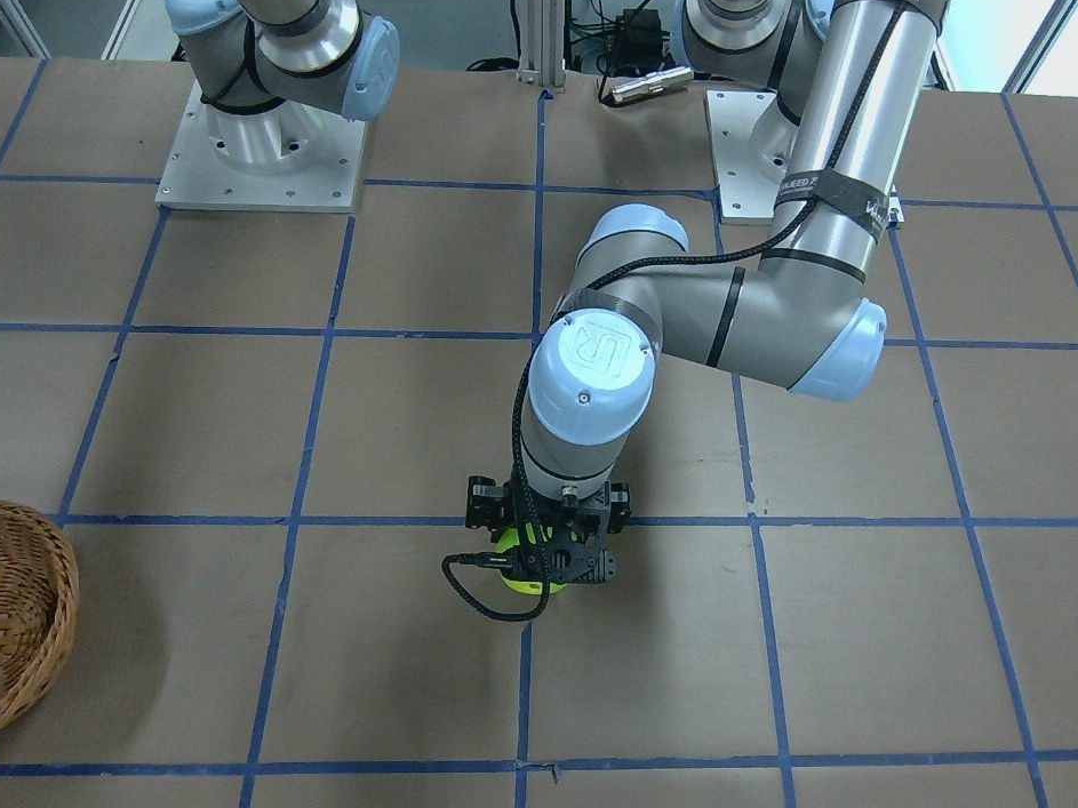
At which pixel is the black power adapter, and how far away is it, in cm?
(636, 36), 223.8 cm
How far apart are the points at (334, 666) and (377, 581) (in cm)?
9.1
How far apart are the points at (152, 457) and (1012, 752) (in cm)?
93.1
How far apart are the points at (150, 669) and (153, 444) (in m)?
0.246
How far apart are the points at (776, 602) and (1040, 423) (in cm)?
40.5
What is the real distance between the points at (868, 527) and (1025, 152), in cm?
67.7
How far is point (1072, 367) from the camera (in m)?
0.986
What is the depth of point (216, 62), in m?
0.923
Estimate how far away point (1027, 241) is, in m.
1.089
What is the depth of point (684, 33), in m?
0.972
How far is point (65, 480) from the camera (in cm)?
85.2
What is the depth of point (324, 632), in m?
0.788
